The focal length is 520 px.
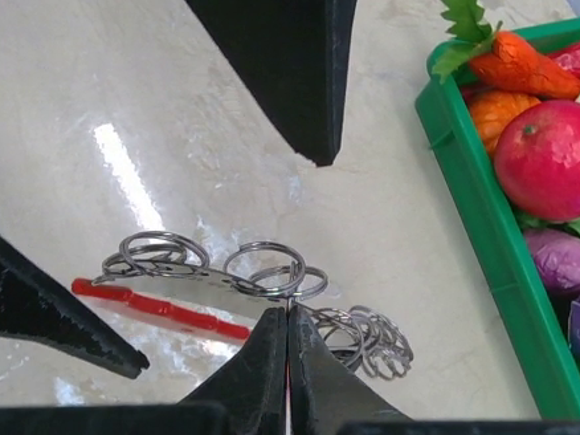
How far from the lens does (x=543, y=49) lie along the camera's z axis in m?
0.438

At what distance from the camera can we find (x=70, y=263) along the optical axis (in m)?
0.346

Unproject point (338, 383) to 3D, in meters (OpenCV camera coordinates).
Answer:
(0.008, 0.029, 0.088)

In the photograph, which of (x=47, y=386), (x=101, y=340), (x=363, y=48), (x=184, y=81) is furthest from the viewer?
(x=363, y=48)

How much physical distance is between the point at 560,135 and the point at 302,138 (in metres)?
0.251

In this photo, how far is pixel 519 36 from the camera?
1.253ft

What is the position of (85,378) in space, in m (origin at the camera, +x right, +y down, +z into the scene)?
(-0.131, 0.103, 0.326)

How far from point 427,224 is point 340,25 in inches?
12.94

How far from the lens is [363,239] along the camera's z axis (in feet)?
1.318

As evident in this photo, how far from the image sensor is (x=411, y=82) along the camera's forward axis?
0.455 m

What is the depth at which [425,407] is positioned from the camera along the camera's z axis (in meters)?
0.374

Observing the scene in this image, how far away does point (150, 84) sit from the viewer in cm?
39.7

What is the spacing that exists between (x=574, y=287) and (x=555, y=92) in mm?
158

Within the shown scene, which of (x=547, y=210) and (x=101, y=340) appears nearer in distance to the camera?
(x=101, y=340)

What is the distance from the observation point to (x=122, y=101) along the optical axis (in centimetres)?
38.8

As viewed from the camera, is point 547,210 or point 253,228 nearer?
point 547,210

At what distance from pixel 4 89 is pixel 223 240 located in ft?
0.607

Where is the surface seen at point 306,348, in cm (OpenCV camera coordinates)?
(0.3, 2.7, 10.8)

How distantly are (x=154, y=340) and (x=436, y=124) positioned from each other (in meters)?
0.271

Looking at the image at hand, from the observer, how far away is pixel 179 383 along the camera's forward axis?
0.339 meters

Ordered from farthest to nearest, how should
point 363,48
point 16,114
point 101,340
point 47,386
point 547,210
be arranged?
point 363,48 > point 16,114 > point 547,210 > point 47,386 > point 101,340

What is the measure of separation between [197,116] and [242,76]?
0.274 metres

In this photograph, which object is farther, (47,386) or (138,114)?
(138,114)
